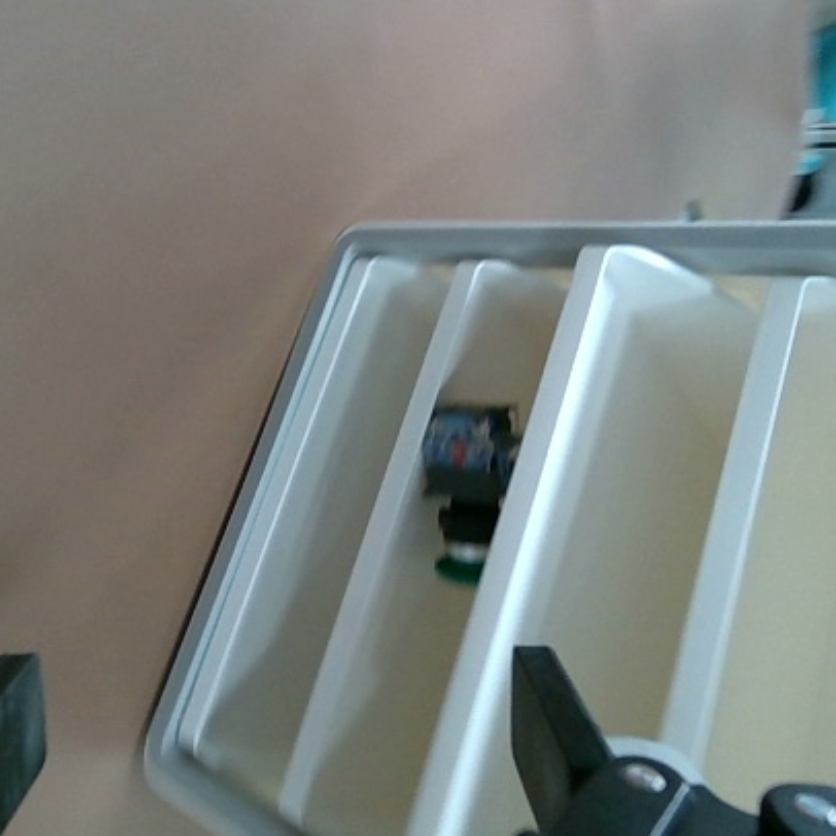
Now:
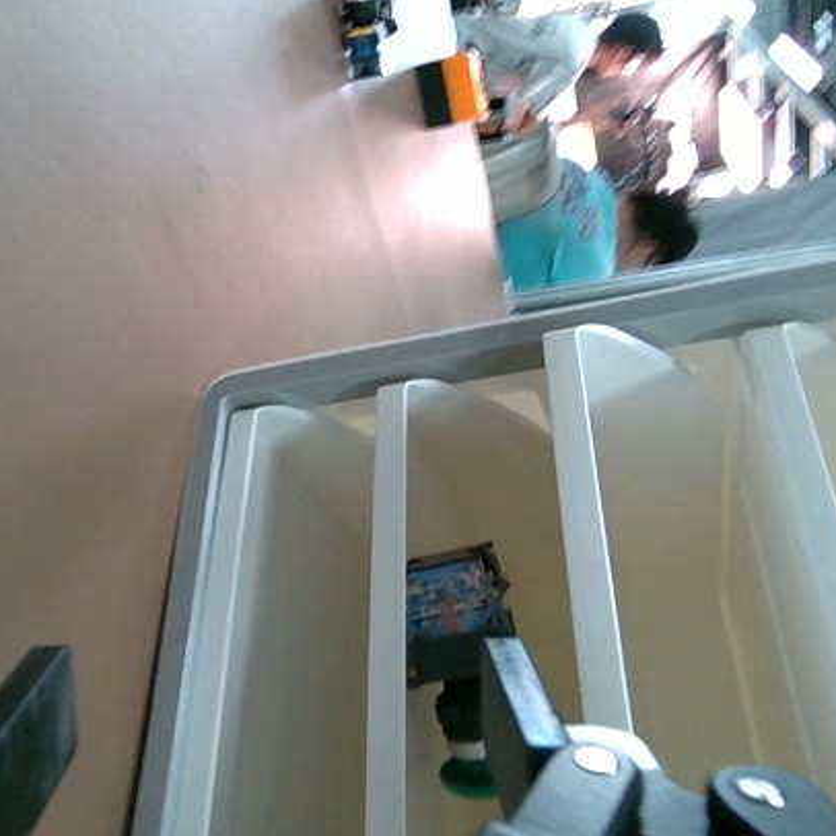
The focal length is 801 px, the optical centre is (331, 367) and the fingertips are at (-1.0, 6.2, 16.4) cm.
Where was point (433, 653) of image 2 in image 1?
[444, 477]
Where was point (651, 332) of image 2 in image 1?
[695, 259]
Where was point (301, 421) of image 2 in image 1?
[409, 273]
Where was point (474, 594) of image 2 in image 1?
[475, 444]
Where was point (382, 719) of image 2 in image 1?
[386, 513]
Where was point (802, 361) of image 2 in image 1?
[810, 315]
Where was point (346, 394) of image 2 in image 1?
[445, 259]
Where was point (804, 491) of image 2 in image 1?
[746, 428]
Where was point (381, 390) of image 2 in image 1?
[460, 265]
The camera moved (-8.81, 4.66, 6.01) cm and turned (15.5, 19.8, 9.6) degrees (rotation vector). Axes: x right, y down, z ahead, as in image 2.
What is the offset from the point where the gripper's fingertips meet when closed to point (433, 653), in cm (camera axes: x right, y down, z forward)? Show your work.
In image 1: (444, 477)
Lens distortion: small
With the camera's turn undone = (444, 477) rotated by (-15.5, -19.8, -9.6) degrees = (200, 717)
Disparity in x = 200 - 433 = -233 px
Pixels from centre = 200 - 331 = -131 px
Depth = (focal length * move right - pixels from centre * move ahead) / disparity = (801 * (-8.81) - (-131) * 6.01) / (-233) = (-7056.81 - (-787.31)) / (-233) = -6269.5 / (-233) = 26.9 cm
Right of the camera = (x - centre x) * depth / focal length = (433 - 331) * 26.9 / 801 = 3.4 cm
Down from the camera = (y - centre y) * depth / focal length = (653 - 367) * 26.9 / 801 = 9.6 cm
Offset = (right, down, depth) - fingertips = (3.4, 9.6, 26.9) - (-1.0, 6.2, 16.4) = (4.4, 3.4, 10.5) cm
If I closed now, would that point be between the fingertips? no
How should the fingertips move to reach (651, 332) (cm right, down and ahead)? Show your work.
In image 1: (695, 259)
Lens distortion: small
With the camera's turn undone = (695, 259) rotated by (-15.5, -19.8, -9.6) degrees = (391, 446)
Disparity in x = 391 - 651 = -260 px
Pixels from centre = 391 - 331 = 60 px
Depth = (focal length * move right - pixels from centre * move ahead) / disparity = (801 * (-8.81) - 60 * 6.01) / (-260) = (-7056.81 - 360.6) / (-260) = -7417.41 / (-260) = 28.5 cm
Right of the camera = (x - centre x) * depth / focal length = (651 - 331) * 28.5 / 801 = 11.4 cm
Down from the camera = (y - centre y) * depth / focal length = (332 - 367) * 28.5 / 801 = -1.2 cm
Offset = (right, down, depth) - fingertips = (11.4, -1.2, 28.5) - (-1.0, 6.2, 16.4) = (12.4, -7.4, 12.1) cm
If I closed now, would that point be between the fingertips? no
